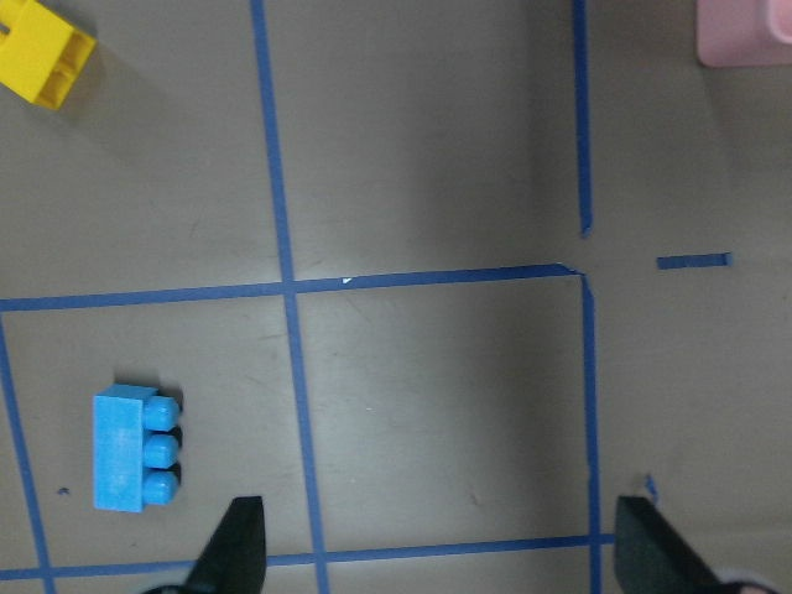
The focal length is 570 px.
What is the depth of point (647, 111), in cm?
44.3
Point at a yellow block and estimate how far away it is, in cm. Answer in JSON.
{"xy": [45, 50], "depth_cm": 40.8}
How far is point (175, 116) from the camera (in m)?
0.442
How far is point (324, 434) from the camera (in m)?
0.486
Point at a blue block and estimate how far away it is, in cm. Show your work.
Position in the image: (133, 454)
Endpoints: (136, 386), (136, 511)
Size in pixels = 511 - 386 = 125 px
Physical size ≈ 10.1 cm
Depth = focal length × physical size / size in pixels = 570 × 10.1 / 125 = 46.1 cm
